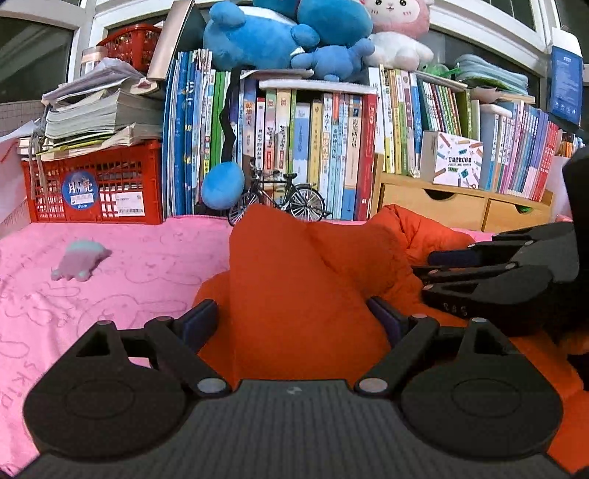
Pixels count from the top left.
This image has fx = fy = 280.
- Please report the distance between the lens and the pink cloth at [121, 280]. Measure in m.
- Approximately 0.254 meters
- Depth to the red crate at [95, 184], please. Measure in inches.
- Approximately 15.5 inches
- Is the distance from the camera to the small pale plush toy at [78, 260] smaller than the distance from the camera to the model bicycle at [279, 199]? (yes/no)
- Yes
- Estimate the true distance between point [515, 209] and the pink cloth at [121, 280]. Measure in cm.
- Approximately 68.6 centimeters
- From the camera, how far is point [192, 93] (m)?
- Approximately 0.365 meters
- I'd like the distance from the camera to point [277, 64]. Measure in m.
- Approximately 0.396 meters
